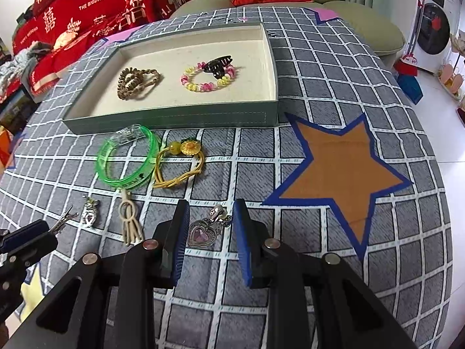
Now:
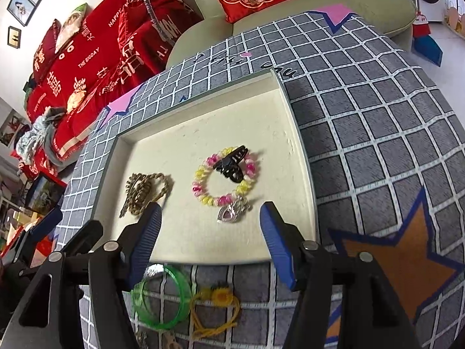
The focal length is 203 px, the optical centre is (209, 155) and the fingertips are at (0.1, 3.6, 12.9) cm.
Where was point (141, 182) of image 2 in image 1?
[135, 74]
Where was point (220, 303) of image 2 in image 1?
[187, 154]
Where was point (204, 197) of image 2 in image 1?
[189, 84]
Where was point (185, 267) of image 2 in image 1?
[158, 131]
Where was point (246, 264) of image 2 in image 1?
[216, 127]
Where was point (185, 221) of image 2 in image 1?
[167, 101]
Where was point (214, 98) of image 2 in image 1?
[211, 33]
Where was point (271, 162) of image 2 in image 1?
[247, 73]
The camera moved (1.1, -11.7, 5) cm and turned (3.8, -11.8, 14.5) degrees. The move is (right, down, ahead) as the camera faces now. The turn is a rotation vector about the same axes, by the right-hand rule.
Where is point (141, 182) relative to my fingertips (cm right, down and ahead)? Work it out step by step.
Same point in image 1: (135, 74)
Lens distortion: too large to triangulate
Depth ≈ 25.6 cm
Right of the camera ≈ -9.0 cm
Down from the camera ≈ 3.6 cm
Offset = (right, down, depth) - fingertips = (-9.0, 3.6, 25.6) - (0.1, 3.6, 12.9) = (-9.1, 0.0, 12.7) cm
Would closing now pinch that exact spot? no
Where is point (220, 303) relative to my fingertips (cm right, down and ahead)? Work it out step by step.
Same point in image 1: (187, 154)
Lens distortion: too large to triangulate
Depth ≈ 14.0 cm
Right of the camera ≈ 0.9 cm
Down from the camera ≈ 12.6 cm
Offset = (right, down, depth) - fingertips = (0.9, 12.6, 14.0) - (0.1, 3.6, 12.9) = (0.8, 9.0, 1.1) cm
Would closing now pinch that exact spot? no
